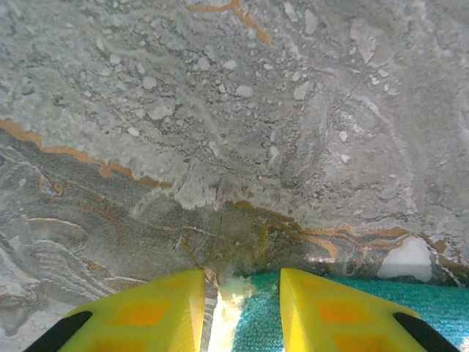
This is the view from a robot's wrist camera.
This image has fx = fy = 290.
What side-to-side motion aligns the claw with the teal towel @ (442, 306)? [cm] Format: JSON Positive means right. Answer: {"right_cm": 6.8}
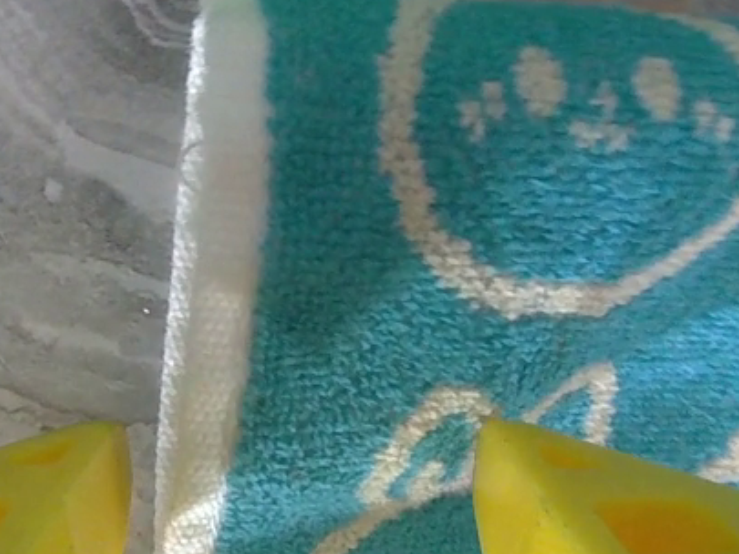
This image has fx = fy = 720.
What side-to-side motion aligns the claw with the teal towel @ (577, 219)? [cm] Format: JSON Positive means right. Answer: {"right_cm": 3.5}
